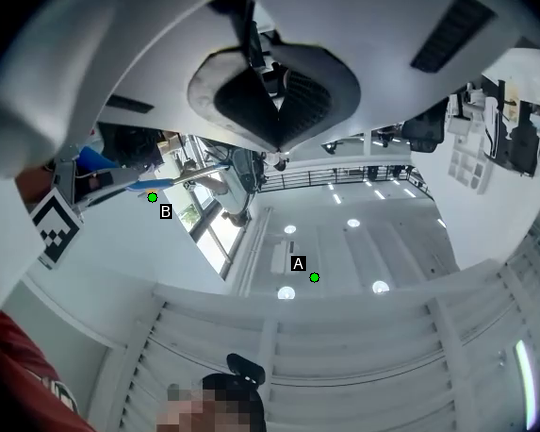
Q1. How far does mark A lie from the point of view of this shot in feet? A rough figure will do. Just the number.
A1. 16

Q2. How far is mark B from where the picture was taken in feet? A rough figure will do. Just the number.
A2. 7

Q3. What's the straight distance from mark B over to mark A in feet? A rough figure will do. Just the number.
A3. 18

